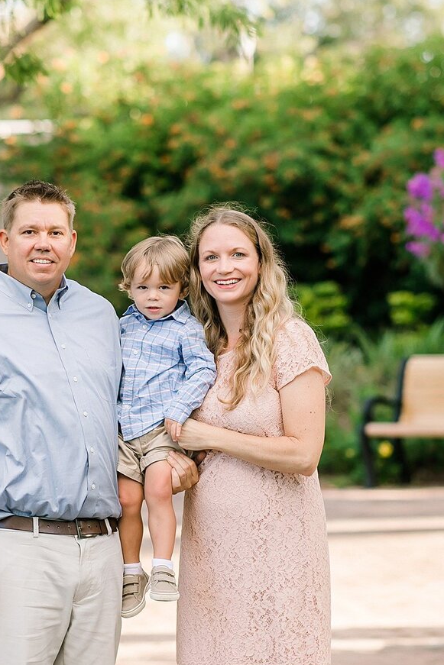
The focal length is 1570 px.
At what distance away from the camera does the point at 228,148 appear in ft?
55.9

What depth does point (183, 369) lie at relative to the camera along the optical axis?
14.0 feet

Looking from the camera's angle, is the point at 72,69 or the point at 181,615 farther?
the point at 72,69

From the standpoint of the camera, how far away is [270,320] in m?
4.31

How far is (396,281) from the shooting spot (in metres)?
17.5

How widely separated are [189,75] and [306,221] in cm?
241

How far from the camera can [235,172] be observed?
1679cm

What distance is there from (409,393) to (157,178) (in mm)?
5523

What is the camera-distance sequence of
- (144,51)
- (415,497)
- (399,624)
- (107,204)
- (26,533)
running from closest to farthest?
(26,533) → (399,624) → (415,497) → (107,204) → (144,51)

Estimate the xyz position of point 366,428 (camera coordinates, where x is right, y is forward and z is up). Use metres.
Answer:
(1.18, 13.01, -0.79)

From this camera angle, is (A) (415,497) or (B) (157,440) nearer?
(B) (157,440)

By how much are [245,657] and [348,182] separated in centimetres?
1271

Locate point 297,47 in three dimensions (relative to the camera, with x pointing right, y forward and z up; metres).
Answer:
(2.13, 44.90, 8.07)

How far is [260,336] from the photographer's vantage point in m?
4.28

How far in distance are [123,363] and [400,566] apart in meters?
5.54

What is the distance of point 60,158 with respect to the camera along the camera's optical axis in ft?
61.5

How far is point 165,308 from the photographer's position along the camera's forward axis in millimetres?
4300

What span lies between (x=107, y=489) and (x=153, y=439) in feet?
0.63

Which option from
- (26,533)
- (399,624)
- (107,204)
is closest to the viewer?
(26,533)

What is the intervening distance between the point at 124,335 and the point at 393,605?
180 inches

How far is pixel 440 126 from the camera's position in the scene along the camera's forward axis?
16031 mm

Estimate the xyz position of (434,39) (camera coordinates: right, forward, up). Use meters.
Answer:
(2.25, 16.95, 3.12)

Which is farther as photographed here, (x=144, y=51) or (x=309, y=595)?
(x=144, y=51)
